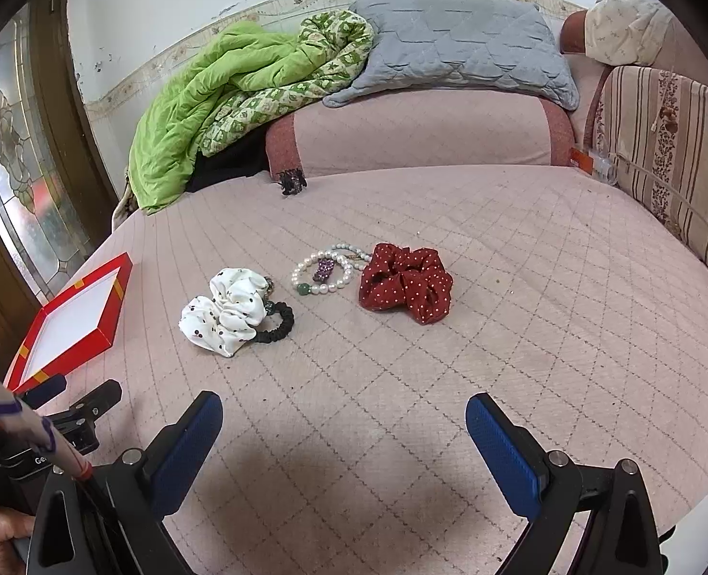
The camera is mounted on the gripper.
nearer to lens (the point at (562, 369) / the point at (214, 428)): the point at (214, 428)
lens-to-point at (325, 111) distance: 61.7 cm
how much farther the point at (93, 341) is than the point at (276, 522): 12.1 cm
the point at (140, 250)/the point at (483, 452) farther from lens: the point at (140, 250)
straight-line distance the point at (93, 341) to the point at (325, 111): 65.9 cm
